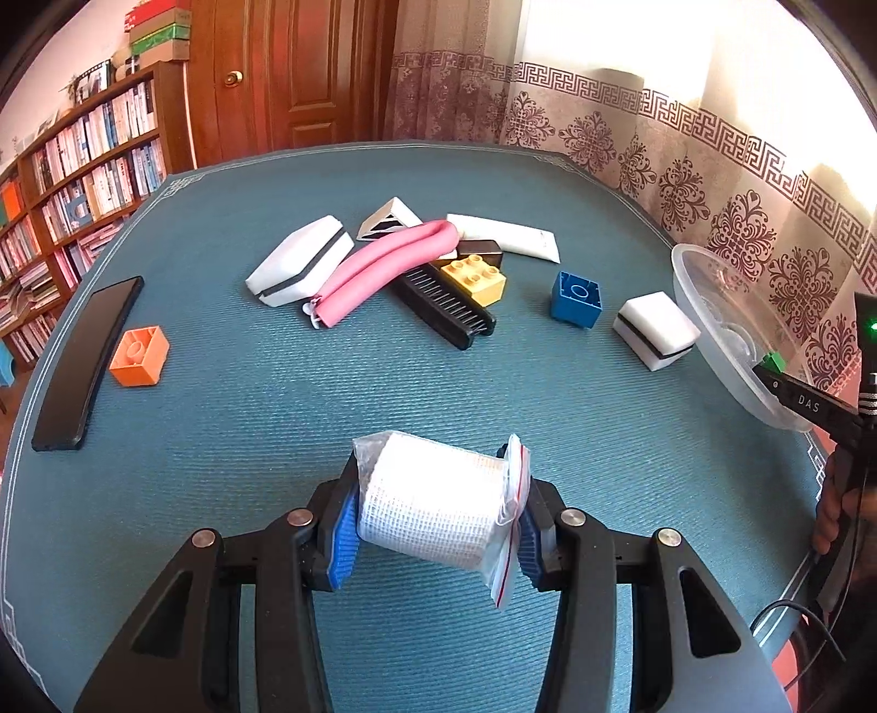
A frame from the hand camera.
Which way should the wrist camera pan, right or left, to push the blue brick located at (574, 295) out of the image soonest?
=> left
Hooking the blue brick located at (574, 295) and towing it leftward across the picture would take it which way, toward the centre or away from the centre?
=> toward the centre
